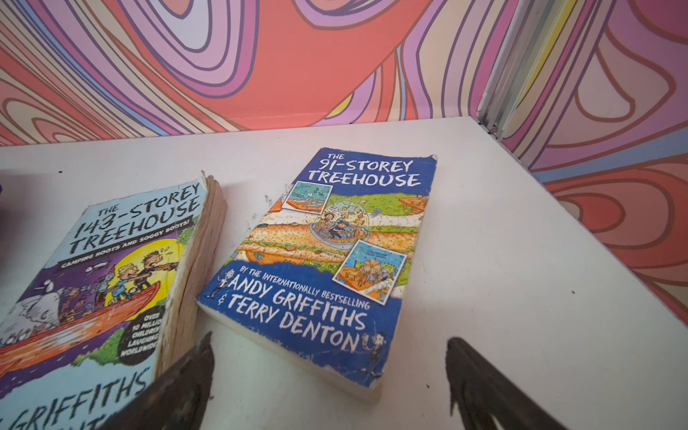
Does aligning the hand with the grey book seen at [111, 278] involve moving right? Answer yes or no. No.
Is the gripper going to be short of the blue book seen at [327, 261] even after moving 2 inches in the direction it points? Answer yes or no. Yes.
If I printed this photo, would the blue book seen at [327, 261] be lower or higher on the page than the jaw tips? Higher.
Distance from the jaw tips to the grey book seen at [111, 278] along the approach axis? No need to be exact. ~3 inches.
